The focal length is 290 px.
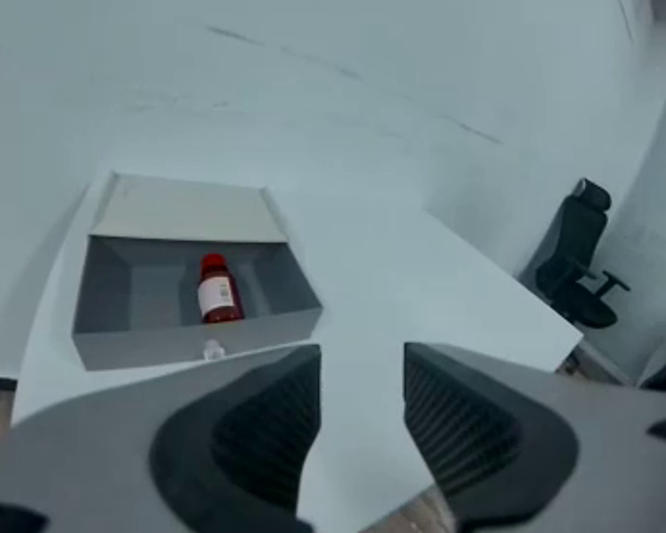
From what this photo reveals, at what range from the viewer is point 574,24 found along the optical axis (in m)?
0.66

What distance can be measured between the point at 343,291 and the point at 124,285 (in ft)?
0.92

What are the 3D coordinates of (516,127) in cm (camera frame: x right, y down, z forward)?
(69.3, -50.1, 87.8)

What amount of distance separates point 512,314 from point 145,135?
777 millimetres

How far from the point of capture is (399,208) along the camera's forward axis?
32.03 inches

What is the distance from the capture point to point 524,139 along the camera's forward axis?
94.3cm

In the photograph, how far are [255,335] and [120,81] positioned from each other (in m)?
0.45

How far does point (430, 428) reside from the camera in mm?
104

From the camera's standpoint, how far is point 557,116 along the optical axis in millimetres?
956

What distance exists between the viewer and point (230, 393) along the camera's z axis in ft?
0.27

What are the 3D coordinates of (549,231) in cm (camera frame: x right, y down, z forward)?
(150.9, -18.9, 171.0)

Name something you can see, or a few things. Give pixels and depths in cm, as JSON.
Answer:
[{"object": "box", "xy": [195, 337], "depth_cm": 24.9}, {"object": "bottle", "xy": [216, 287], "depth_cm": 29.7}]

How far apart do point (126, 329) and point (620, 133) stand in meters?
2.87

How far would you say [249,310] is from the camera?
13.82 inches

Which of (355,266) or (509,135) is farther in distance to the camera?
(509,135)

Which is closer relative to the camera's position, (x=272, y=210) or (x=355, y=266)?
(x=272, y=210)

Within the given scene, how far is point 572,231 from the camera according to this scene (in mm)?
1643

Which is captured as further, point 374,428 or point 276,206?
point 276,206
